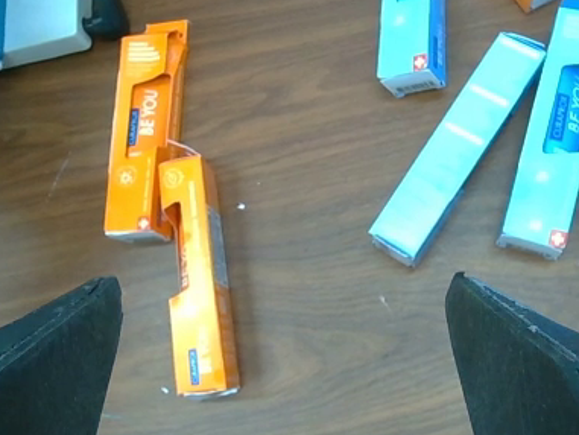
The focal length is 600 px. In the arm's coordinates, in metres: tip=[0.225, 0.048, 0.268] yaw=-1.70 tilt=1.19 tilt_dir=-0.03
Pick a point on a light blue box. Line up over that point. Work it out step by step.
Light blue box: at (418, 207)
Where the gripper would land: (378, 358)
Error right in the image ≈ 0.031 m
Error up in the image ≈ 0.088 m
Image right, in the arm's axes = (cos(yaw), sin(yaw)) = (cos(-1.70), sin(-1.70)) = (-0.129, -0.992)
Image up, in the arm's axes = (-sin(yaw), cos(yaw)) = (0.992, -0.129)
Move = error right * image right + error up * image up = 0.031 * (-0.129, -0.992) + 0.088 * (0.992, -0.129) = (0.083, -0.042) m
New position = tip + move = (0.225, 0.048) + (0.083, -0.042) = (0.308, 0.006) m
Distance to move = sqrt(0.083^2 + (-0.042)^2) = 0.093 m
Lined up to begin with (within 0.02 m)? 0.093 >= 0.02, so no
